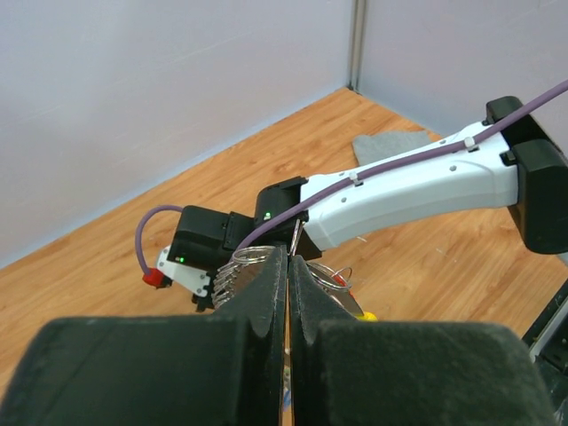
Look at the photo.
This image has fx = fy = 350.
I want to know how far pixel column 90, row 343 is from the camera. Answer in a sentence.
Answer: That's 3.3 centimeters.
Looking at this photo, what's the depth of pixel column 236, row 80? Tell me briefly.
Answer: Approximately 78.4 centimeters.
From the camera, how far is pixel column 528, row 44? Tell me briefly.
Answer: Approximately 66.1 centimeters.
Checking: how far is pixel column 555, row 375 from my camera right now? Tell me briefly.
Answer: Roughly 48.5 centimeters.
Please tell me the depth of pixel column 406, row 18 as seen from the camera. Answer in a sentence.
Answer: It's 81.7 centimeters away.
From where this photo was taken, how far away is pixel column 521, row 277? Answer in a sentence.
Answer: The depth is 58.8 centimeters.
